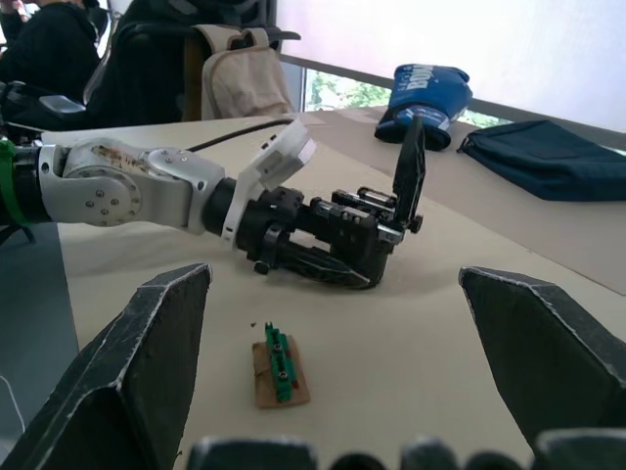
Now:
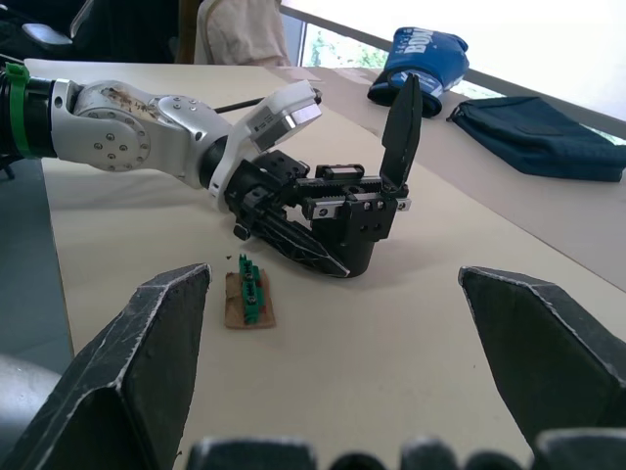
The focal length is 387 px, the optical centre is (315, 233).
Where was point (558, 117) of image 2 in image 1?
[571, 138]
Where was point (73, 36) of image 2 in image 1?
[87, 103]
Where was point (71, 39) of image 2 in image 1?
[85, 106]
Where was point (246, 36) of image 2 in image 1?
[250, 87]
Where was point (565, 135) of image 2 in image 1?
[582, 157]
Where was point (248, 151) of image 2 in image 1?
moved
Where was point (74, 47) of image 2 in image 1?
[88, 113]
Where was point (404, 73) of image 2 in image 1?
[409, 110]
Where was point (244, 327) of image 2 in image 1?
[277, 406]
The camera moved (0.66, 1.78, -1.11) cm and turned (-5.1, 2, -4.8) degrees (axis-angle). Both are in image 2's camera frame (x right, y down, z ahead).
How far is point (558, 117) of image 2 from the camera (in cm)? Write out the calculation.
Match in image 1: (571, 138)
Lens distortion: small
Without the rotation = (571, 138) rotated by (5.1, -2, 4.8) degrees = (566, 125)
Shift in x = 566 - 558 = 8 px, too small to triangulate
Estimated depth ≈ 62.4 cm
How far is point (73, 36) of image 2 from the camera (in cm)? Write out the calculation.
Match in image 1: (87, 103)
Lens distortion: small
Without the rotation = (87, 103) rotated by (5.1, -2, 4.8) degrees = (73, 39)
Shift in y = 39 - 36 = 3 px, too small to triangulate
Estimated depth ≈ 104.8 cm
